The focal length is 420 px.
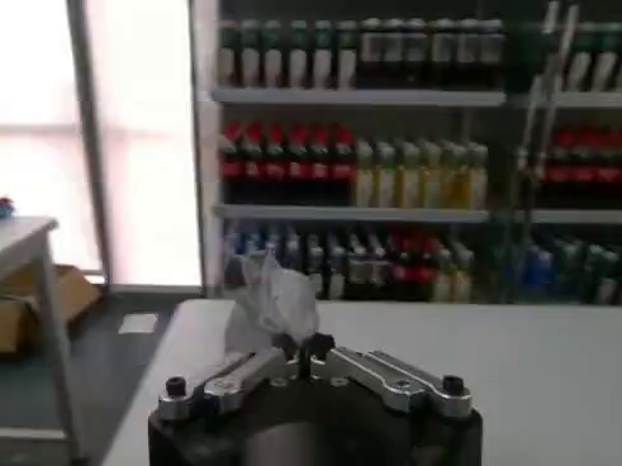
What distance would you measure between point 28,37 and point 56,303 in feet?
4.570

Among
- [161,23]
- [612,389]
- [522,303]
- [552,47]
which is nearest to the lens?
[612,389]

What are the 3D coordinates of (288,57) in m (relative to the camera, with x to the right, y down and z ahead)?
(-0.071, -0.531, 1.269)

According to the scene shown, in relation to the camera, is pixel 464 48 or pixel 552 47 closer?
pixel 552 47

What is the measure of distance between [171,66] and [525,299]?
65.34 inches

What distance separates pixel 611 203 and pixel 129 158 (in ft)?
6.163

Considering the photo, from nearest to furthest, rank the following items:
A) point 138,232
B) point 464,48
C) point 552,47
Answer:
point 552,47
point 464,48
point 138,232

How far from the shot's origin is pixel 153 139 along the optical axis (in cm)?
185.5

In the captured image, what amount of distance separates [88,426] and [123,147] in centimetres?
118.4

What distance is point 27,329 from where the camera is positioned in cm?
163.8

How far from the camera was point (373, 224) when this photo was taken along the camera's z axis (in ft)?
5.223

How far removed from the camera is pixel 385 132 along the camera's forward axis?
1.603 meters

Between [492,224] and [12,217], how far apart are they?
54.85 inches

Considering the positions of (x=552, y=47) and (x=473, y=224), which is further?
(x=473, y=224)

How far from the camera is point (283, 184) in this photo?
136.2 cm

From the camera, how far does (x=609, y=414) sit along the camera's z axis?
447mm

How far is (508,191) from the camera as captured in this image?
51.69 inches

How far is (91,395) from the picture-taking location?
1.427 meters

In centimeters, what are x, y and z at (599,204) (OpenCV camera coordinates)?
(92.0, -9.1, 141.1)

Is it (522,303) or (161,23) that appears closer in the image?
(522,303)

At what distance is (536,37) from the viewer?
1192 millimetres

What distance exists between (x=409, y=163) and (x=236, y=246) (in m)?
0.640

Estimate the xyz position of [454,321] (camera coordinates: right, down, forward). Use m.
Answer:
(0.201, 0.125, 0.608)
